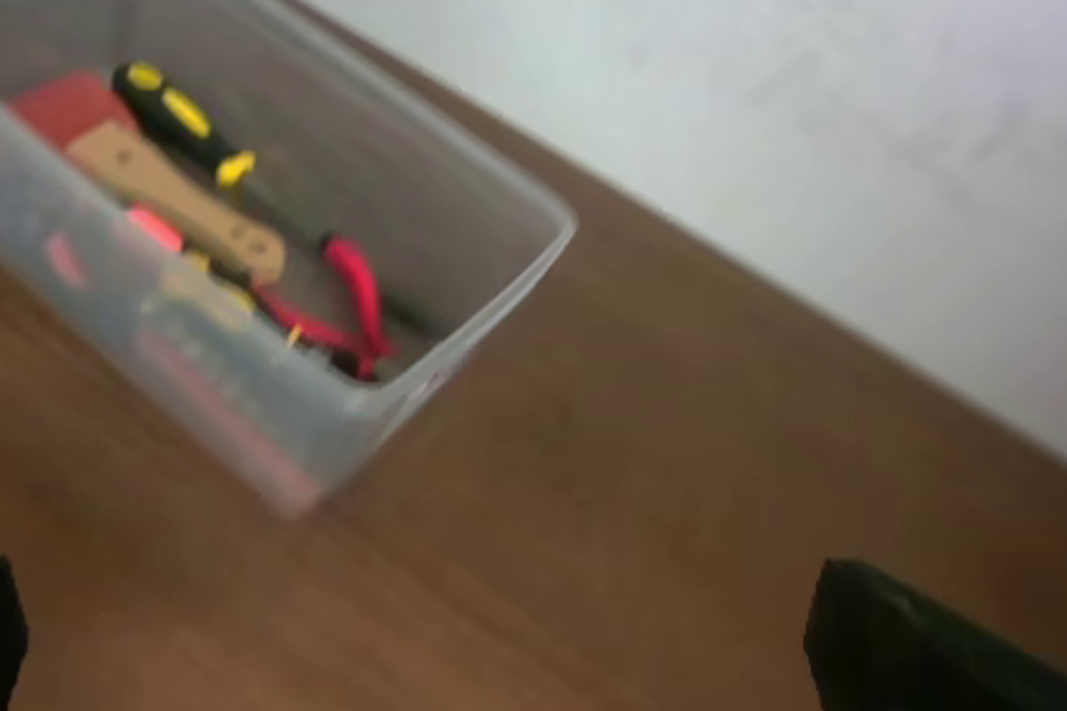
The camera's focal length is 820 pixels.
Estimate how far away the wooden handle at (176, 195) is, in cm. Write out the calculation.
Real span ≈ 13.2 cm
Endpoints: (83, 133), (283, 267)
Span in pixels = √((283 - 83)² + (267 - 133)²) = 241 px
Distance = focal length × real span / span in pixels = 820 × 13.2 / 241 = 44.9 cm
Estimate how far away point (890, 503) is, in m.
0.498
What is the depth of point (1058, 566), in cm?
51.4
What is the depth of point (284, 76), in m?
0.460
